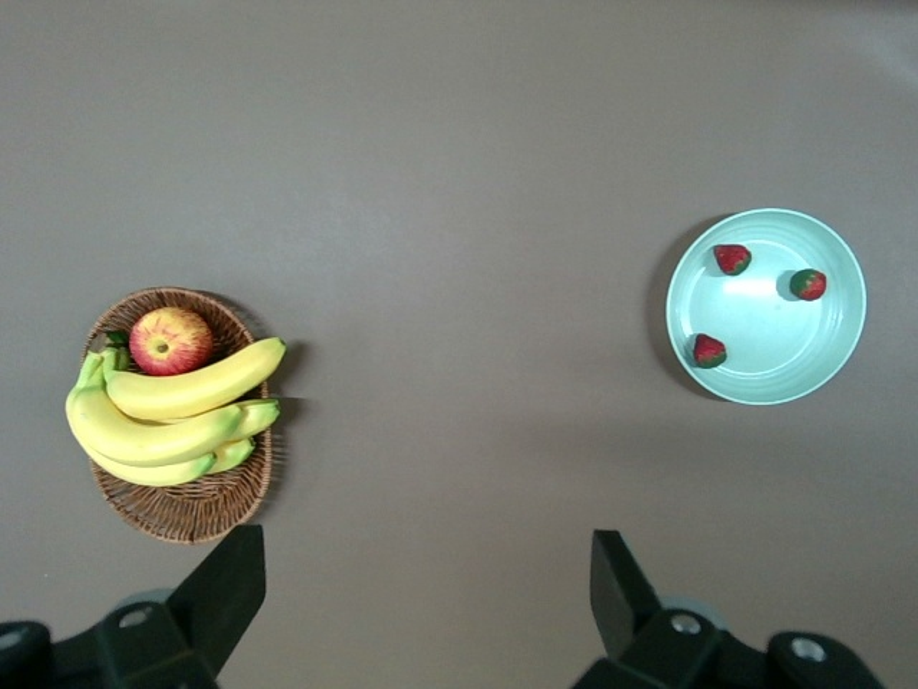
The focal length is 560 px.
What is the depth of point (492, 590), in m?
0.62
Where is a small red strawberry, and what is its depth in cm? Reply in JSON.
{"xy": [808, 283], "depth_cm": 54.5}
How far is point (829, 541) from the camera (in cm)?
60.3
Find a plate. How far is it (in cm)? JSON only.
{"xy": [789, 343], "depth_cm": 58.0}
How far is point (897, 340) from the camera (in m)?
0.58
